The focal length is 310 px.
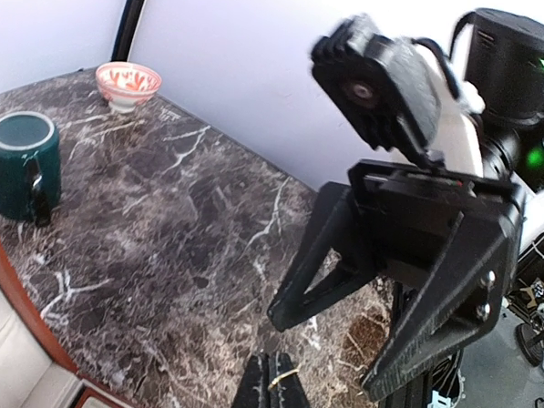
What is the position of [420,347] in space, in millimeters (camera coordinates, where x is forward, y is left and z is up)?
(106, -59, -57)

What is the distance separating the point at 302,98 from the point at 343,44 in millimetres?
486

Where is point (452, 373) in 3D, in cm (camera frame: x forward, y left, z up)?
(35.3, -26.1, -24.4)

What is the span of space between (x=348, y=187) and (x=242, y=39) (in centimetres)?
49.2

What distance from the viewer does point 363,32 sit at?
8.9 cm

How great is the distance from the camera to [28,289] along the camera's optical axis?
0.704 feet

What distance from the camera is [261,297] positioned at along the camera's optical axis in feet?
1.100

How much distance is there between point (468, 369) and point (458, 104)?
1.518ft

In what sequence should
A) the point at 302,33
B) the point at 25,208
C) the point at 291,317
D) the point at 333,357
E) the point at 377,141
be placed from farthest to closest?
the point at 302,33 > the point at 333,357 > the point at 25,208 > the point at 291,317 > the point at 377,141

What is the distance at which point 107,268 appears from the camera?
0.899ft

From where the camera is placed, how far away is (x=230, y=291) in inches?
12.70

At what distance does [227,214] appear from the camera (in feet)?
1.341

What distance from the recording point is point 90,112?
0.435 metres

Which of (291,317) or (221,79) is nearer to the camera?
(291,317)

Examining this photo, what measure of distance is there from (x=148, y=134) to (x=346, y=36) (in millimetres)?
434

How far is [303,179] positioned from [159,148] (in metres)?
0.298

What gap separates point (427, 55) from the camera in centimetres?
9.7

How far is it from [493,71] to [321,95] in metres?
0.428

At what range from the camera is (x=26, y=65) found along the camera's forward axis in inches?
16.01

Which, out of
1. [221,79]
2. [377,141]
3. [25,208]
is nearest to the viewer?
[377,141]

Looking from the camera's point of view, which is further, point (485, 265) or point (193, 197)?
point (193, 197)

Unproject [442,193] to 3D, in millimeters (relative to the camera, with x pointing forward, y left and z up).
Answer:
(125, -76, 4)

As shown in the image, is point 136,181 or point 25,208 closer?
point 25,208
